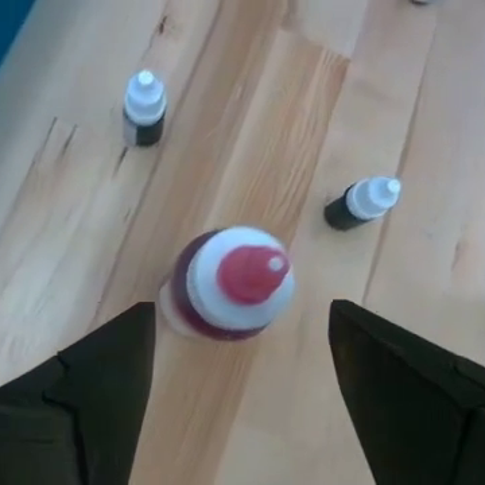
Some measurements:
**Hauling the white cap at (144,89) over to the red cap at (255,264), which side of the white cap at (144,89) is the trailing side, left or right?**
Left.

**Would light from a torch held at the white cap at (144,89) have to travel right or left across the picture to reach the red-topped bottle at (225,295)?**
Right.

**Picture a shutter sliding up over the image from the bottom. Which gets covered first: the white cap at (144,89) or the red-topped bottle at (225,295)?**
The red-topped bottle.

